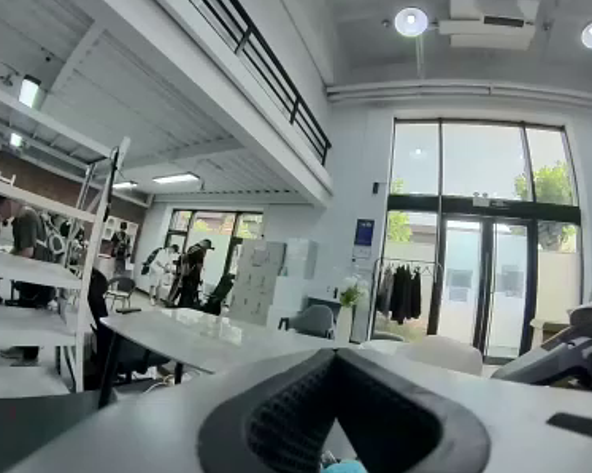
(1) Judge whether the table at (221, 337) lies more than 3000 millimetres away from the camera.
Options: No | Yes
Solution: No
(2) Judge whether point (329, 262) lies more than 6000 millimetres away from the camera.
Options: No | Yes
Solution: No
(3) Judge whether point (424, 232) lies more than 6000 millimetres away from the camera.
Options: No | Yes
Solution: No
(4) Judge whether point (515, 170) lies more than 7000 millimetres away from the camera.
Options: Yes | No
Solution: No
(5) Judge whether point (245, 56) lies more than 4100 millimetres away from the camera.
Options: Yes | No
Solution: No
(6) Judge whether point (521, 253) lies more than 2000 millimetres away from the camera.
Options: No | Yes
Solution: Yes
